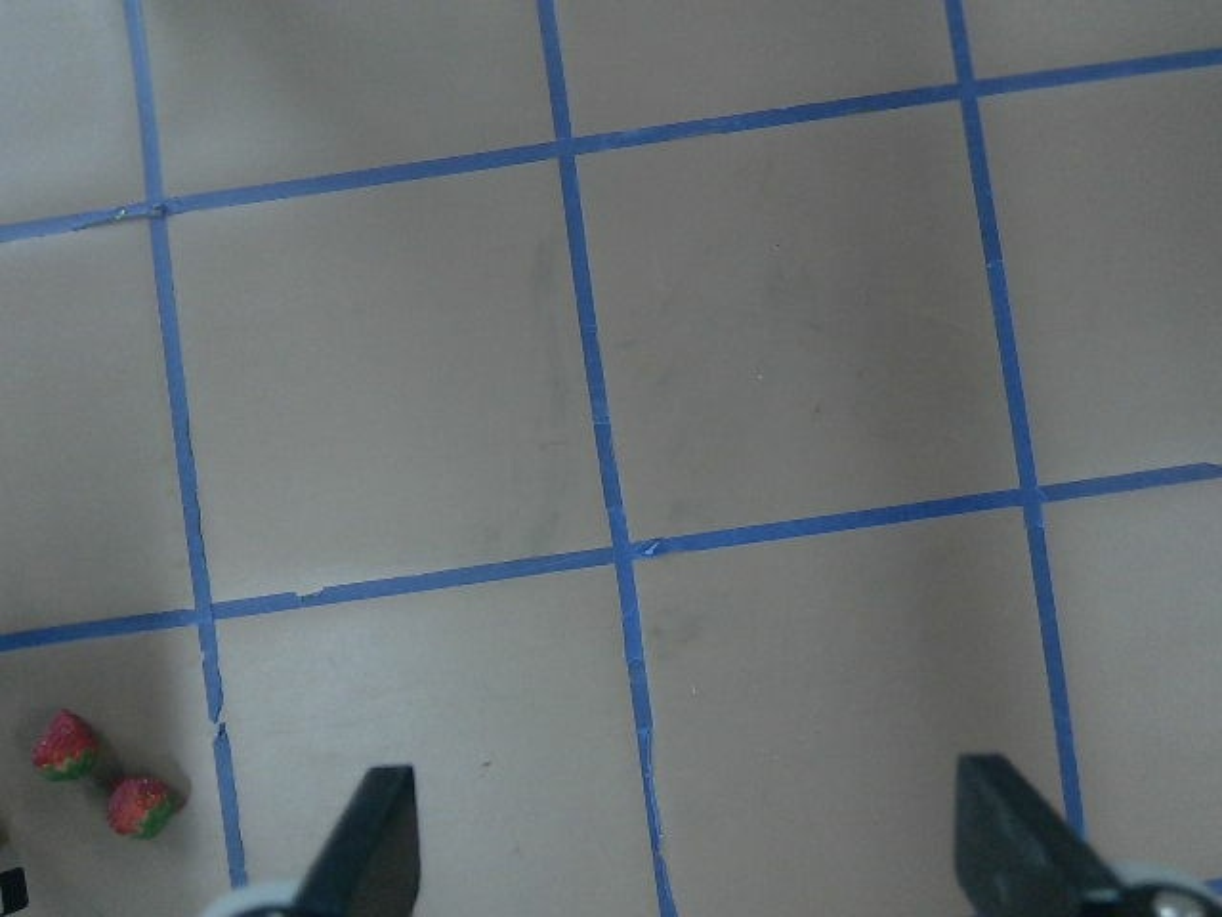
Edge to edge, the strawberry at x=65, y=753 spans 3.1 cm.
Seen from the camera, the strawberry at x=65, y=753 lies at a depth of 48.4 cm.
